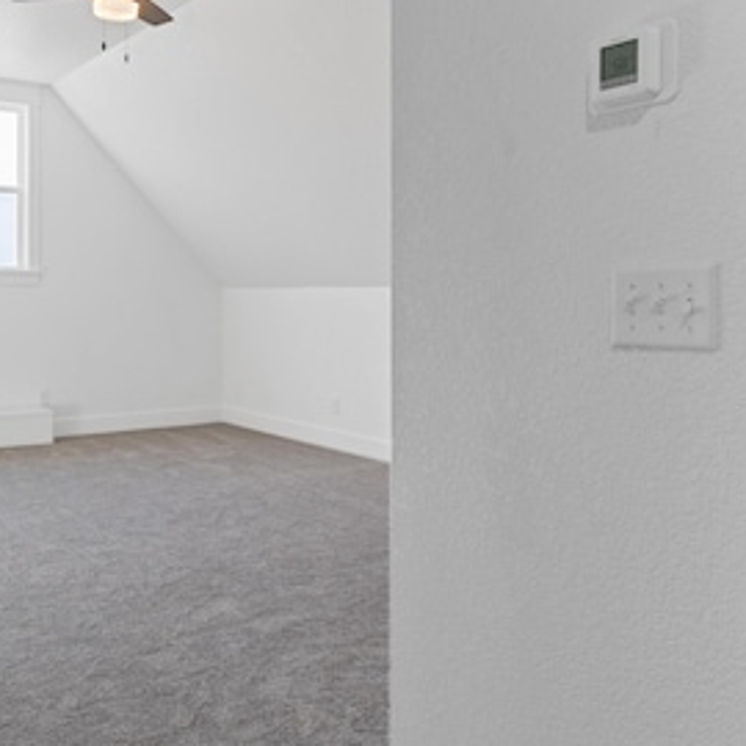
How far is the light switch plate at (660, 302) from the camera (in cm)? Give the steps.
Endpoints: (613, 310), (720, 310)
True span ≈ 14.4 cm
Span in pixels = 720 − 613 = 107 px
Focal length ≈ 870 px
Distance = focal length × true span / span in pixels = 870 × 14.4 / 107 = 117.1 cm
